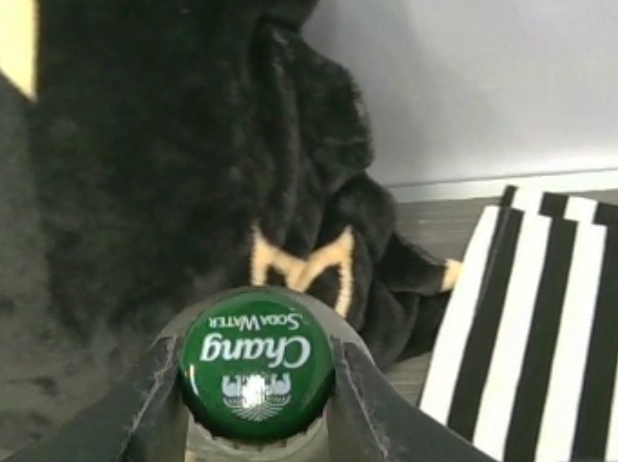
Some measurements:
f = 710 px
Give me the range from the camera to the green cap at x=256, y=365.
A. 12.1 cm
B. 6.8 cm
A.

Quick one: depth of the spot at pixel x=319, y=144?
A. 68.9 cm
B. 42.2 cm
B.

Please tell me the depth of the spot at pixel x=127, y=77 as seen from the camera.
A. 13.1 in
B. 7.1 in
A.

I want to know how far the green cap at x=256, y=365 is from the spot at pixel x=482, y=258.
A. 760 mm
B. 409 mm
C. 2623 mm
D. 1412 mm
B.

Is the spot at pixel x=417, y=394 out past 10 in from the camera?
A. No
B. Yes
B.

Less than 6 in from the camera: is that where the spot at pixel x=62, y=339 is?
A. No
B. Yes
A.

